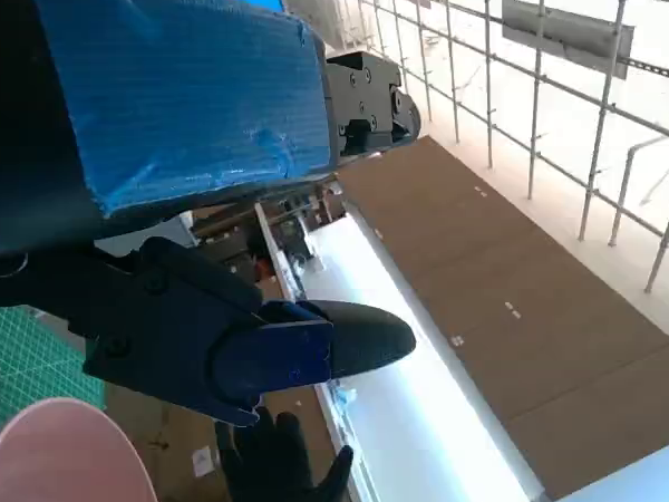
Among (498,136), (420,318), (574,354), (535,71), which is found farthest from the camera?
(498,136)

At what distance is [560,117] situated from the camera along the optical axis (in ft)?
9.435

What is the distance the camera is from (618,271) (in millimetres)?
2553

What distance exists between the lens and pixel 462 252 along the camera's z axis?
2.523 meters

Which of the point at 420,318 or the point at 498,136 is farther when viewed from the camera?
the point at 498,136

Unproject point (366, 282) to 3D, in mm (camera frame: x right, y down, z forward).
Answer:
(208, 208, 2858)

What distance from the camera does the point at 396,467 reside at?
6.764 ft

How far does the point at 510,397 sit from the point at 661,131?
1.622m

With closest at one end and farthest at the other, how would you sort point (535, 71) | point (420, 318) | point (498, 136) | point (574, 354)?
point (574, 354) < point (420, 318) < point (535, 71) < point (498, 136)

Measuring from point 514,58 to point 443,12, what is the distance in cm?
95.2

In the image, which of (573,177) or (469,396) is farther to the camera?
(573,177)

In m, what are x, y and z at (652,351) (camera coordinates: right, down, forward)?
(1.359, 0.431, 1.830)

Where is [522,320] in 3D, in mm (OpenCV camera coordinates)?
(914, 339, 2107)

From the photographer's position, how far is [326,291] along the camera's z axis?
2911mm

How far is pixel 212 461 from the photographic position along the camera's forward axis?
1974mm

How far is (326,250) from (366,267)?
363mm

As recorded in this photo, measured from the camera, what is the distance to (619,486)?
0.913 m

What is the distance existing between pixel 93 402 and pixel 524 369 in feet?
6.035

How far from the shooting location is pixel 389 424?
7.290 ft

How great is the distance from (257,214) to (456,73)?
2.149m

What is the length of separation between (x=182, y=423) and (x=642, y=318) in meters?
2.234

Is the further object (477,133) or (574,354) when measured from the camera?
(477,133)

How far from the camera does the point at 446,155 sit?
3221 millimetres
